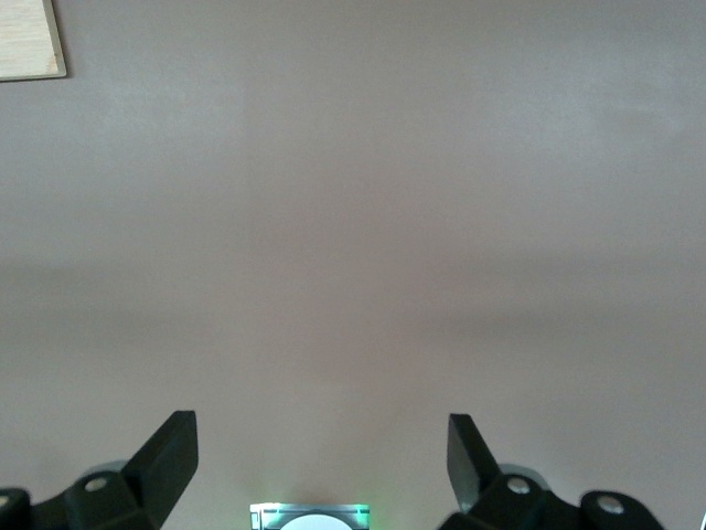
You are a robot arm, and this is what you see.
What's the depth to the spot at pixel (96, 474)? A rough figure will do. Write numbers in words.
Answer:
One hundred sixteen millimetres.
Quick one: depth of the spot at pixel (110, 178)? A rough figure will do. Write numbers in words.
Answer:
Five hundred sixty-seven millimetres.
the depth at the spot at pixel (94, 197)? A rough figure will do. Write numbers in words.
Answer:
Five hundred seventy-two millimetres.
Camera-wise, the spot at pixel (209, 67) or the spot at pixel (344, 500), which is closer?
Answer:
The spot at pixel (209, 67).
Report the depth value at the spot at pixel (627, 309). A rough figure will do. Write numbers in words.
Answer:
Six hundred twenty-one millimetres.
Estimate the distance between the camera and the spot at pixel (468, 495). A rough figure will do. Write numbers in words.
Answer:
One hundred twenty-one millimetres.
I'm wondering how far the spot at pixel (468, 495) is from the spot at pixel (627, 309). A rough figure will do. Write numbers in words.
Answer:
Six hundred nineteen millimetres.
